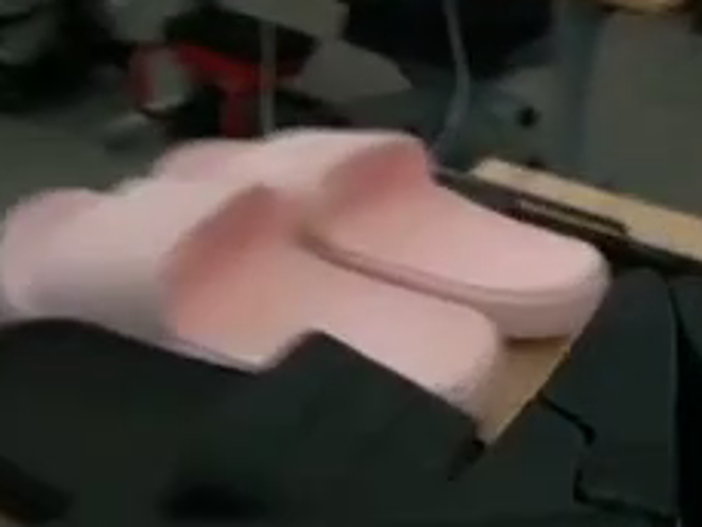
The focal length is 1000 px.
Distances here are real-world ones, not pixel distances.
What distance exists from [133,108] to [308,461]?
3.09 meters

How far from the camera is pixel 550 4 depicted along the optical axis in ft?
8.99

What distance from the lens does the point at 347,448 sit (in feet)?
1.08

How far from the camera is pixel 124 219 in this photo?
1.569 ft

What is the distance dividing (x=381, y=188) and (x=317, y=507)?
0.832 ft

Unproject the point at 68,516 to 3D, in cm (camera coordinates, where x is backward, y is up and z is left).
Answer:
(-36.3, -8.2, 8.9)

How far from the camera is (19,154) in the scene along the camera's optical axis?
10.134 ft

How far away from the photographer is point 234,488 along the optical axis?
1.039 feet

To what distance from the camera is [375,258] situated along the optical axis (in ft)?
1.62

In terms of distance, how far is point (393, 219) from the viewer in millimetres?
527

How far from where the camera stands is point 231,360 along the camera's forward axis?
16.83 inches

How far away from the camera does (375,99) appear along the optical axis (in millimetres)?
3218

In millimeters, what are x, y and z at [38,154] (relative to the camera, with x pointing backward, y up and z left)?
(-3094, 322, 872)

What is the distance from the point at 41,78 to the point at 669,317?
358.5 cm

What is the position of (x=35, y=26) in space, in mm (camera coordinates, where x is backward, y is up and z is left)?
(-3410, 770, 988)

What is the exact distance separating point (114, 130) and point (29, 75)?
0.42 meters

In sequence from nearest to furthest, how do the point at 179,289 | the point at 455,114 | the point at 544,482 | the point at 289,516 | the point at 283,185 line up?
the point at 544,482
the point at 289,516
the point at 179,289
the point at 283,185
the point at 455,114

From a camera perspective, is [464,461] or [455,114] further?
[455,114]

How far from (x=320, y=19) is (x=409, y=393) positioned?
3.00 metres

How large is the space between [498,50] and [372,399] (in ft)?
8.32

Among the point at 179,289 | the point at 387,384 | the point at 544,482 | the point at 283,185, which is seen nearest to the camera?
the point at 544,482

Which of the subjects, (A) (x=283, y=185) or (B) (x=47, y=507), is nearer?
(B) (x=47, y=507)
